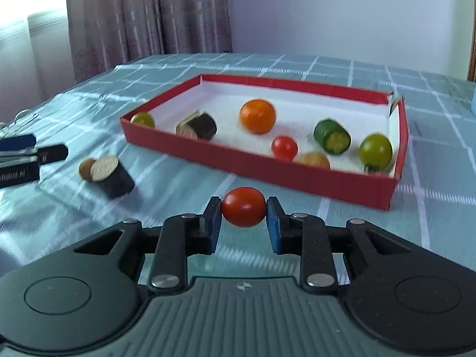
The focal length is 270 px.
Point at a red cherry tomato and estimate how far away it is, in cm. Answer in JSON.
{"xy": [244, 211], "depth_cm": 11.8}
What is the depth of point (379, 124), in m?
0.31
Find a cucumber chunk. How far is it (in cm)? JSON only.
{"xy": [332, 137], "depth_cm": 25.8}
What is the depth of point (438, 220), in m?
0.17
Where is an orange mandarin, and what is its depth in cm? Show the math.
Position in the image: (258, 116)
Edges: (239, 116), (276, 116)
Span in pixels = 276 - 239 = 37 px
Real span: about 4.4 cm
Depth = focal length * real span / span in pixels = 270 * 4.4 / 37 = 32.1 cm
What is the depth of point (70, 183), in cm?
25.0
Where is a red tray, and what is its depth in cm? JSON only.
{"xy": [260, 168], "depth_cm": 23.0}
